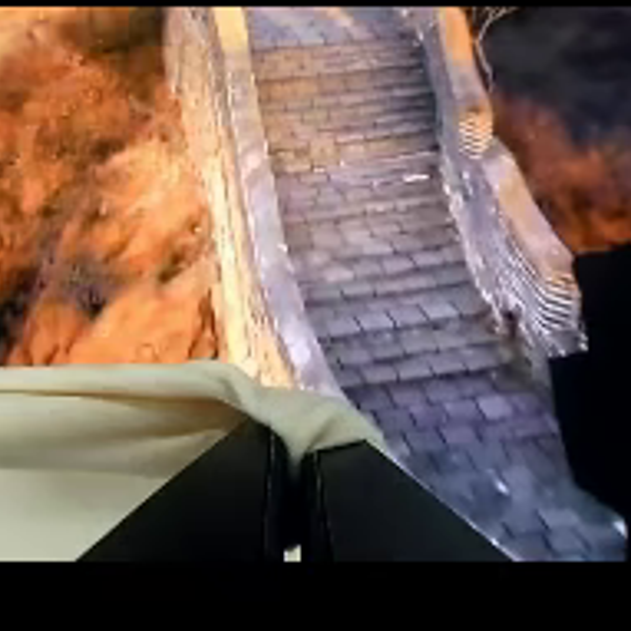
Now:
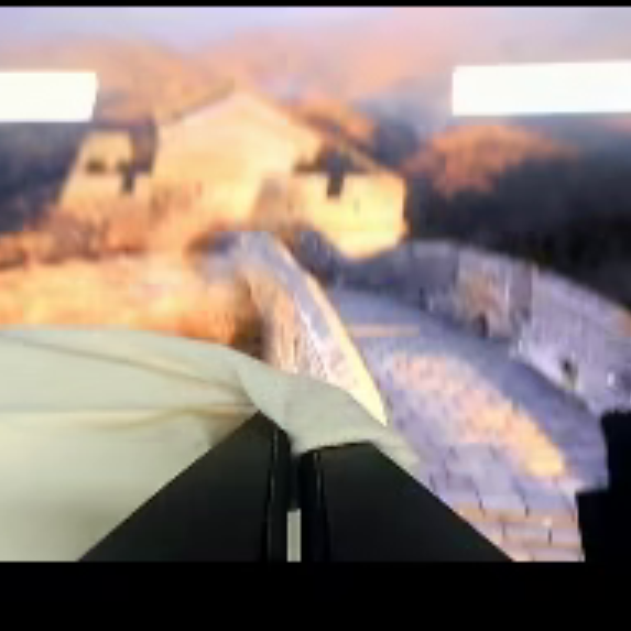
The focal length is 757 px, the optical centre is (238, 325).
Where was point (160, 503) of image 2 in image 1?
on the gripper
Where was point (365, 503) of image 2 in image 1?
on the gripper
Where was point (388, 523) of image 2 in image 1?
on the gripper
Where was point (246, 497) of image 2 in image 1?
on the gripper
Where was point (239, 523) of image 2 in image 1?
on the gripper
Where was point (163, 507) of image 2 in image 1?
on the gripper
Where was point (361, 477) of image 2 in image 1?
on the gripper
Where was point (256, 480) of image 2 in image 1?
on the gripper
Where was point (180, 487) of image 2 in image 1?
on the gripper
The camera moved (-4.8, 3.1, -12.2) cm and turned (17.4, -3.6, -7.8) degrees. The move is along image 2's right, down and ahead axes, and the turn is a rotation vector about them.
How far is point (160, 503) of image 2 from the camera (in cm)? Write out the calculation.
In image 1: it moves with the camera, so can't triangulate
Estimated depth ≈ 12.0 cm
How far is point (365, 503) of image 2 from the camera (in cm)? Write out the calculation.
In image 1: it moves with the camera, so can't triangulate
Estimated depth ≈ 12.2 cm
